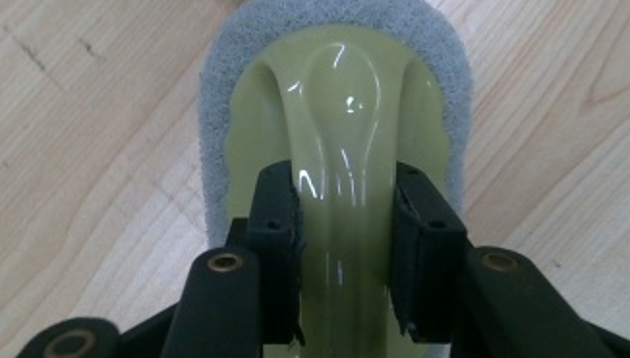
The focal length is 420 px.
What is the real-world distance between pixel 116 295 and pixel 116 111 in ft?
0.260

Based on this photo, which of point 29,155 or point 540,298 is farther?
point 29,155

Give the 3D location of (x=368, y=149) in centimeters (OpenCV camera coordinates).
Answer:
(1.1, -0.6, 8.8)

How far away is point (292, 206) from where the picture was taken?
84mm

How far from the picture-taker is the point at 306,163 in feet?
0.290

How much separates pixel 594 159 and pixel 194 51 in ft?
0.539

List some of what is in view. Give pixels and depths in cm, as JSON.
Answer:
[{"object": "scrubber", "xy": [341, 86], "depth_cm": 8.9}]

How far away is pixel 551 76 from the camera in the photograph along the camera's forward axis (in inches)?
6.47

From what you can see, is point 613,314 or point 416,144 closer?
point 416,144

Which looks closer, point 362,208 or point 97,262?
point 362,208

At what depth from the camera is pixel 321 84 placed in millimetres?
89

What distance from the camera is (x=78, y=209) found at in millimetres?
178

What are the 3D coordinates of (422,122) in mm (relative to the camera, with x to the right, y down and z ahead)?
(27, -14, 107)

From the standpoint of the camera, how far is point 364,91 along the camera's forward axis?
0.290ft

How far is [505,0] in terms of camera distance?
166 millimetres

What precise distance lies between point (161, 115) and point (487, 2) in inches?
5.53

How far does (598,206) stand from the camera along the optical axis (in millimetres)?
162

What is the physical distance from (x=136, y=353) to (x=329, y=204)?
0.045 m
